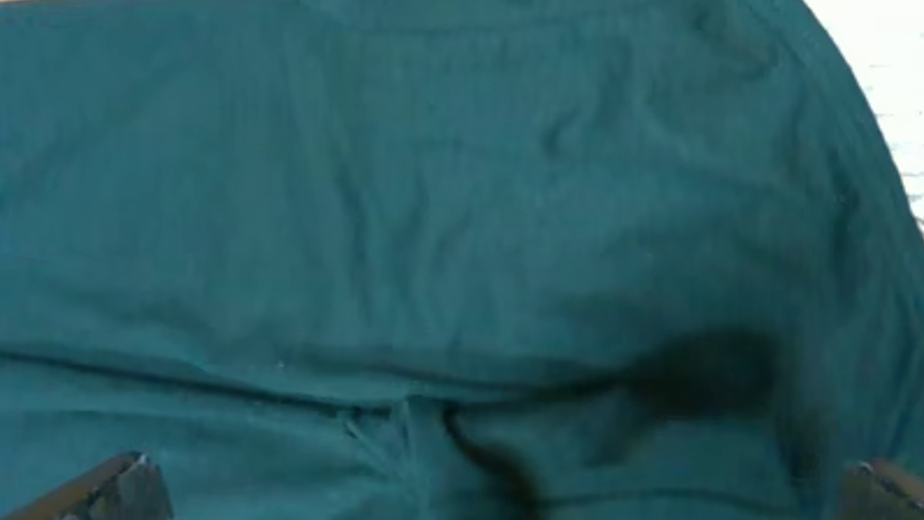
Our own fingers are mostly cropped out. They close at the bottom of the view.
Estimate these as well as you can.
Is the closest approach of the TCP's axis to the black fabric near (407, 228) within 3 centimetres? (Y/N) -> N.
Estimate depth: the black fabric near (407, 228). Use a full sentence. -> The camera's distance to the black fabric near (407, 228) comes out to 30.3 centimetres.
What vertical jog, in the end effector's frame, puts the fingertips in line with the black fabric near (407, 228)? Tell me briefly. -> Move 5.7 centimetres down.
